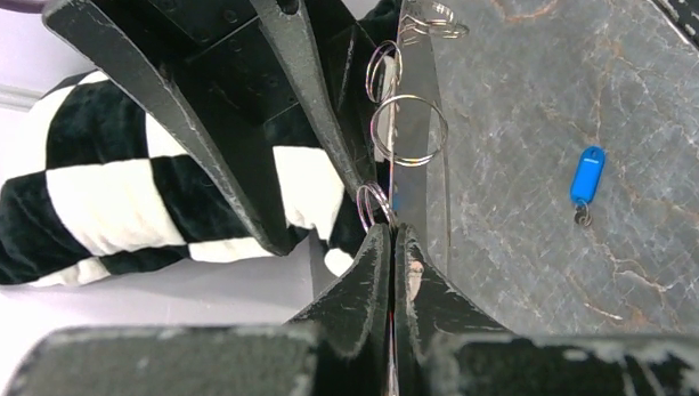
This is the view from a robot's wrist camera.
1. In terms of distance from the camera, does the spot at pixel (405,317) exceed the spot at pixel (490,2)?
no
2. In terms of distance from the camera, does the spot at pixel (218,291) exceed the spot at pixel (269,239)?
yes
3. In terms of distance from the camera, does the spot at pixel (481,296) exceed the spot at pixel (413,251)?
yes
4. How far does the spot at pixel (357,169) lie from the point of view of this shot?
approximately 18.3 centimetres
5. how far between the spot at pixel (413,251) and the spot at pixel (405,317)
approximately 3.9 centimetres
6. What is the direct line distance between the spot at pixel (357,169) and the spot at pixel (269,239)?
approximately 4.6 centimetres
